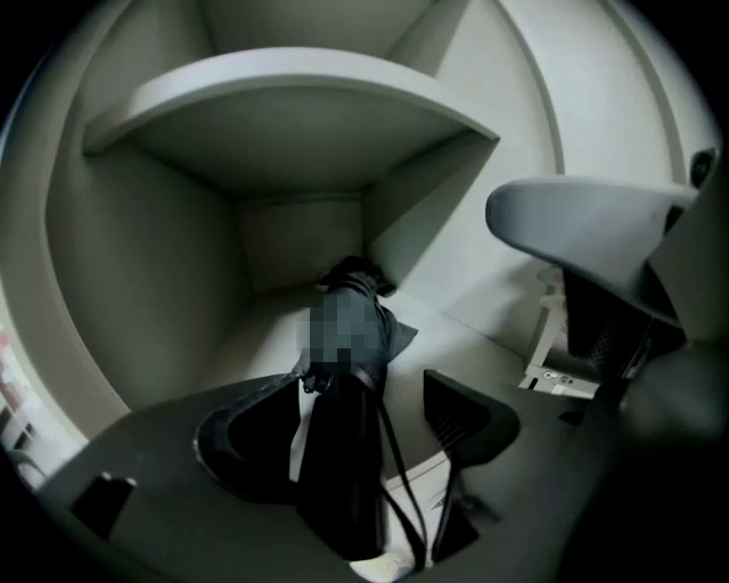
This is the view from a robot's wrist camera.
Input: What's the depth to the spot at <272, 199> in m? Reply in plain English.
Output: That's 0.320 m.
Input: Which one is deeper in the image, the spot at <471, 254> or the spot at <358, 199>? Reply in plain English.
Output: the spot at <358, 199>
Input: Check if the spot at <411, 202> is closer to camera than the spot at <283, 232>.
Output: yep
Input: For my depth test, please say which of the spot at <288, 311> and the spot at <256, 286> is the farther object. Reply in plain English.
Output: the spot at <256, 286>
